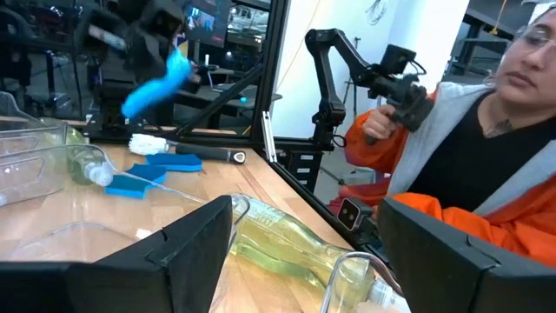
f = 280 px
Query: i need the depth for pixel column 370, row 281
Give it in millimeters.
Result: Approximately 311 millimeters
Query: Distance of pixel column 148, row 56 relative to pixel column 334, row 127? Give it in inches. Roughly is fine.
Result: Approximately 28 inches
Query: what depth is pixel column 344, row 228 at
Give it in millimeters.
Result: Approximately 493 millimeters
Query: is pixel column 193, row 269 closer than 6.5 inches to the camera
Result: Yes
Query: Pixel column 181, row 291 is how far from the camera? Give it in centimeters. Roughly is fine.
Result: Approximately 6 centimeters
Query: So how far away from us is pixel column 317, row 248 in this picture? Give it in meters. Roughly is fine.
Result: Approximately 0.35 meters
